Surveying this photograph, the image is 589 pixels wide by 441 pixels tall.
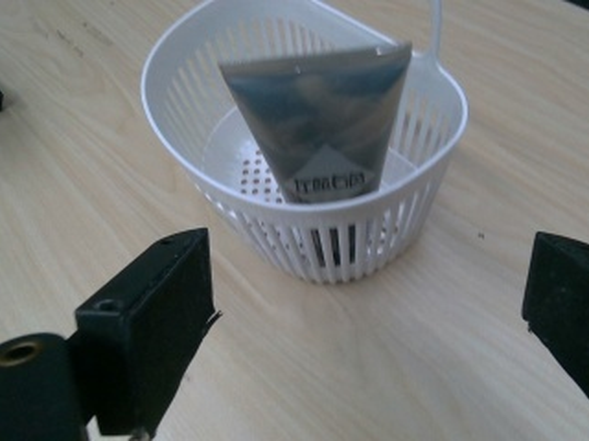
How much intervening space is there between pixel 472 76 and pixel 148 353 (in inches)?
12.82

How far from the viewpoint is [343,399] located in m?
0.212

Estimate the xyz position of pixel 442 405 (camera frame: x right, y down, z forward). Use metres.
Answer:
(0.078, 0.097, 0.203)

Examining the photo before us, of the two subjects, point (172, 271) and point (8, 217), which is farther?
point (8, 217)

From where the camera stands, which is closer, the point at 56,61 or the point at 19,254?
the point at 19,254

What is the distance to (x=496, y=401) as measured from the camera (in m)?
0.200

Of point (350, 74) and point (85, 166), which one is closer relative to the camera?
point (350, 74)

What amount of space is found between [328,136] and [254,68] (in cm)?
3.5

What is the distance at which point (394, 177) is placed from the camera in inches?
10.08

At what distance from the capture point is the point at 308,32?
0.232 meters

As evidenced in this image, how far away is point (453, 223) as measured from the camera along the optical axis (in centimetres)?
25.2

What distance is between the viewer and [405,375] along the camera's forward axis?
212 mm

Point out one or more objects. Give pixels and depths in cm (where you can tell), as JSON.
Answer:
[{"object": "grey tube", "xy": [323, 118], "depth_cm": 14.0}, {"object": "white basket", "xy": [216, 70]}]

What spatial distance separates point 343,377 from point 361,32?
0.183 m

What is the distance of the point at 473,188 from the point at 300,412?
0.178 metres

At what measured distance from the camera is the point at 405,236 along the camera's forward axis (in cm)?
21.4

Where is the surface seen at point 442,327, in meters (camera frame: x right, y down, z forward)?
(0.085, 0.061, 0.221)

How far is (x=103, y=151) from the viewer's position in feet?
1.056
